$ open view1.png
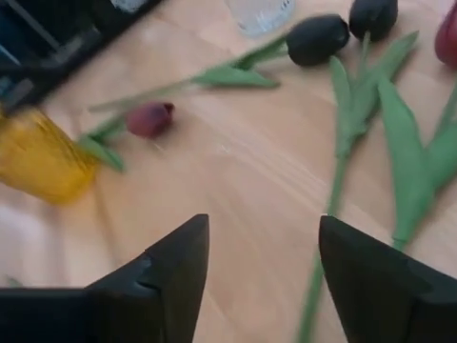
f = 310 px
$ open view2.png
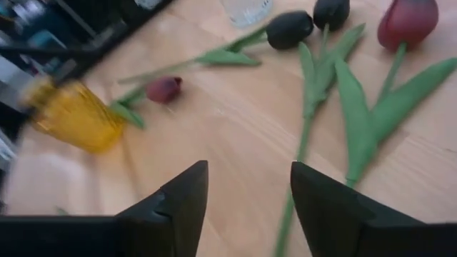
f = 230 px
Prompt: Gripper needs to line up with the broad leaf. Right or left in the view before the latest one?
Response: right

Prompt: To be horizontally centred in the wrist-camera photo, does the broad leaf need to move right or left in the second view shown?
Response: left

